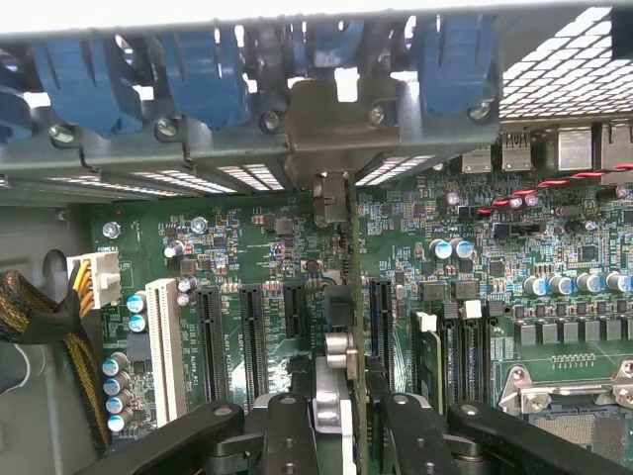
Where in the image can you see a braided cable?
(39,318)

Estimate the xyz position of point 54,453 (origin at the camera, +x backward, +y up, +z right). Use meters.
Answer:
(-0.161, -0.088, -0.109)

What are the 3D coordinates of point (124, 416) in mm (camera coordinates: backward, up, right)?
(-184, -83, -91)

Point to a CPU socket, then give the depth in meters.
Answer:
(583, 395), 0.189 meters

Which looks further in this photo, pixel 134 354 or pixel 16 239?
pixel 134 354

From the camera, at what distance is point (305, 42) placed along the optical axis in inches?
2.67

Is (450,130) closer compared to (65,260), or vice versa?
(450,130)

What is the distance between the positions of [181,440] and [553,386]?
0.591 ft

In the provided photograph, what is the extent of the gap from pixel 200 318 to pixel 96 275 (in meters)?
0.048

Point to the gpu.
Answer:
[353, 296]

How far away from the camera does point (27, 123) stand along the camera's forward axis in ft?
0.231

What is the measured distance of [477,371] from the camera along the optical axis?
187 millimetres

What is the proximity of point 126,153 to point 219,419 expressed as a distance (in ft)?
0.212

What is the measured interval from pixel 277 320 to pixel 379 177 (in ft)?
0.287

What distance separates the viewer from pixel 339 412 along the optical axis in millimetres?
117

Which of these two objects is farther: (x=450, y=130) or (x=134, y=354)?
(x=134, y=354)

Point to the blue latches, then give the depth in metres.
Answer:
(197, 70), 0.062 metres

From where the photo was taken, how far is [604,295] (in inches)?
7.39

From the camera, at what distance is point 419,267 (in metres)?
0.186

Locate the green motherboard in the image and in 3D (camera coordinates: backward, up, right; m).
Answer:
(247, 243), at (-0.184, -0.001, -0.032)

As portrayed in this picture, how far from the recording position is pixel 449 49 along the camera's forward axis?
61mm

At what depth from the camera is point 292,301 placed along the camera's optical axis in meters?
0.178
